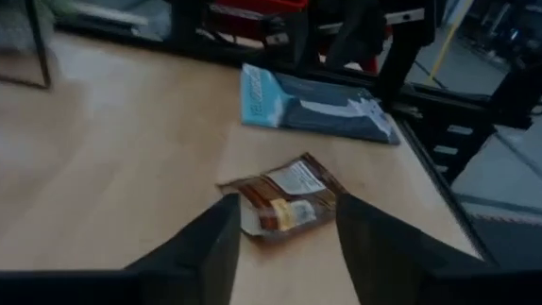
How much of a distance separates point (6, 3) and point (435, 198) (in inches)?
20.91

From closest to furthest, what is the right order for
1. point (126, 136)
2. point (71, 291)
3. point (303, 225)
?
point (71, 291), point (303, 225), point (126, 136)

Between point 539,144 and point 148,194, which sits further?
point 539,144

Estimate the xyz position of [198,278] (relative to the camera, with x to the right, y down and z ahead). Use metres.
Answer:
(-0.014, 0.024, 0.057)

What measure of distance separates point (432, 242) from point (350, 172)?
276mm

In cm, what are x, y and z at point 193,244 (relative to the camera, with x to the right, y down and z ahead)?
(-1.7, 2.0, 6.7)

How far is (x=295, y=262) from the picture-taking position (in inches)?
9.01

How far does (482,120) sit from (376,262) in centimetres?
60.3

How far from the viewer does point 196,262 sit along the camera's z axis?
60mm

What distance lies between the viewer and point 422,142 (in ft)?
1.916

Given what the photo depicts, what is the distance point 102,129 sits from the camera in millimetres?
307

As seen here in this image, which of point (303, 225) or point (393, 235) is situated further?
point (303, 225)

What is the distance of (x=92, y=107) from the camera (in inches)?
13.26

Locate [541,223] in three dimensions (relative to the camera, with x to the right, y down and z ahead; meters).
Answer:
(1.530, 0.401, 1.756)

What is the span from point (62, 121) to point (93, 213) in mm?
138

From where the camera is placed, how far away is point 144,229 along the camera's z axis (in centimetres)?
22.3

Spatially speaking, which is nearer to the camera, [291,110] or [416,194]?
[416,194]

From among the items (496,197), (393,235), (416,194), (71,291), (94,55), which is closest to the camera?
(71,291)

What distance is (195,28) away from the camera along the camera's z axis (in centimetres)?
49.8

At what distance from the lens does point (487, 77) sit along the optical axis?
3.307m

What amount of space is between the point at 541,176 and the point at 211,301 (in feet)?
9.502

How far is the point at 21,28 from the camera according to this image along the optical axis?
36.8 centimetres

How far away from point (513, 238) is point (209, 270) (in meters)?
1.843
